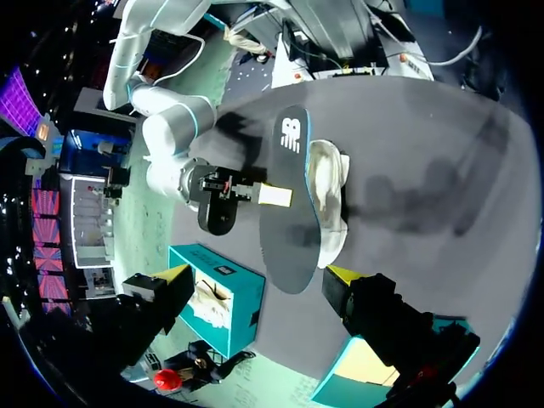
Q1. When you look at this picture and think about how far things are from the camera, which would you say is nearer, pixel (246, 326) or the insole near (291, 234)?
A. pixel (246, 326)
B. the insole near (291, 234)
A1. B.

